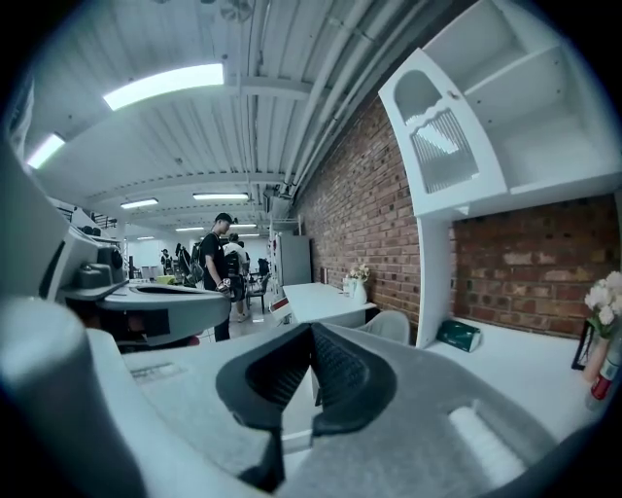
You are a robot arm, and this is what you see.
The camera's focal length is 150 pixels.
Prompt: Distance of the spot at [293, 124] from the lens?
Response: 1.64 metres.

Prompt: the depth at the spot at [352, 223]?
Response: 1.38 metres.

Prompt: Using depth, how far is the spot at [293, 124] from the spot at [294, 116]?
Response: 0.15 metres.

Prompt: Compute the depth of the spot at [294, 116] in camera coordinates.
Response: 1.49 metres.

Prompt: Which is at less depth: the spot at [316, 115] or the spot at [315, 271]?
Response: The spot at [316, 115].

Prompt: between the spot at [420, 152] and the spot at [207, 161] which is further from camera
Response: The spot at [207, 161].

